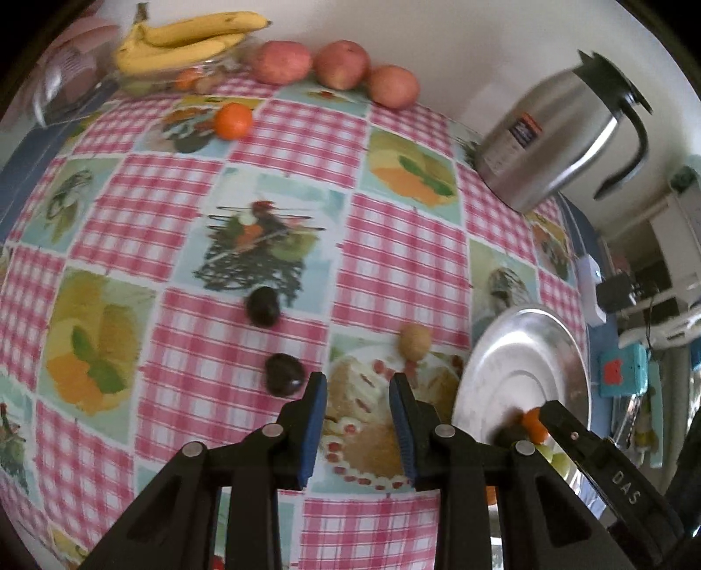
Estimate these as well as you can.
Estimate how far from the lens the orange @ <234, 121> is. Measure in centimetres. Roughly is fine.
18 centimetres.
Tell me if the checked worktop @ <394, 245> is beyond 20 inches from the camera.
No.
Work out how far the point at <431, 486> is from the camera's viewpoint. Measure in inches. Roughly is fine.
3 inches.
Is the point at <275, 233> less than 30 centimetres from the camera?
Yes.
